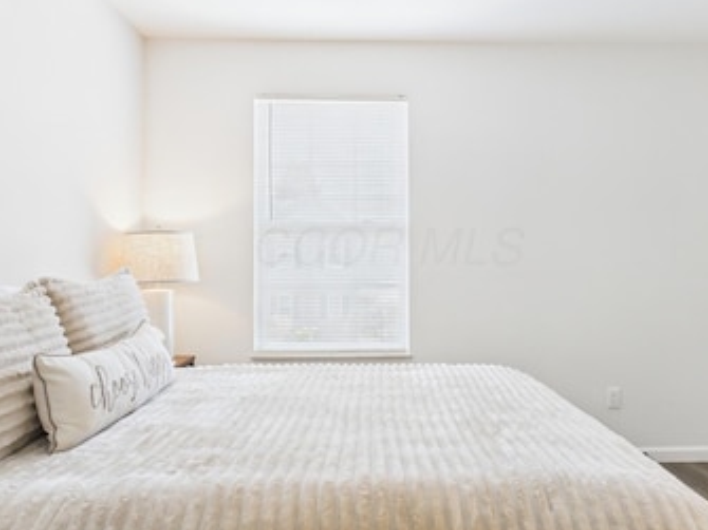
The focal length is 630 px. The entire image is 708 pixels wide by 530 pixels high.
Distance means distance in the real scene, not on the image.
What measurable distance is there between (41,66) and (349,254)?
184 cm

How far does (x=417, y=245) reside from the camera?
3721 millimetres

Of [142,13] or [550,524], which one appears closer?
[550,524]

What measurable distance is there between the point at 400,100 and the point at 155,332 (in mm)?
2038

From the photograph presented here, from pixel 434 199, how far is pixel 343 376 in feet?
5.00

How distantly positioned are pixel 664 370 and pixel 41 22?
3.64 m

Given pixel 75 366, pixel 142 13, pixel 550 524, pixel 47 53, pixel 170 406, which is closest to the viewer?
pixel 550 524

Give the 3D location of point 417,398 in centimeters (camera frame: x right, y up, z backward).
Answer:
(22, -45, -217)

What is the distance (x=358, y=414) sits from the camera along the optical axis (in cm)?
195

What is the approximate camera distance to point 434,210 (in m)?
3.72

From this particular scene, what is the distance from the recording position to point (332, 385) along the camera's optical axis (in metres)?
2.39

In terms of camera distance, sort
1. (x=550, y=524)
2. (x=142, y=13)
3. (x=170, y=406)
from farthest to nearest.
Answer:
(x=142, y=13) → (x=170, y=406) → (x=550, y=524)

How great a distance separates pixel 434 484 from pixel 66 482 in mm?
781

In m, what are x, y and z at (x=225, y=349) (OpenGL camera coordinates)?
(-0.74, -0.49, -3.75)

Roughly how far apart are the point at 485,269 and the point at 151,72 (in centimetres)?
226

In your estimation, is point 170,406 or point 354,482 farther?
point 170,406

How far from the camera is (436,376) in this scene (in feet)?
8.26

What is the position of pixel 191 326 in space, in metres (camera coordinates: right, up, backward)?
(-0.93, -0.35, -3.75)

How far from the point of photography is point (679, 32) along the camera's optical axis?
3439 mm

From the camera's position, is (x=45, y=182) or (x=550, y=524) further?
(x=45, y=182)

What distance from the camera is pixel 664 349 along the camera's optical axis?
12.1 ft

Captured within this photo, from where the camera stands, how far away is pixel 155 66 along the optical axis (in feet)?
12.2

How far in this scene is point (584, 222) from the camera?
368 cm
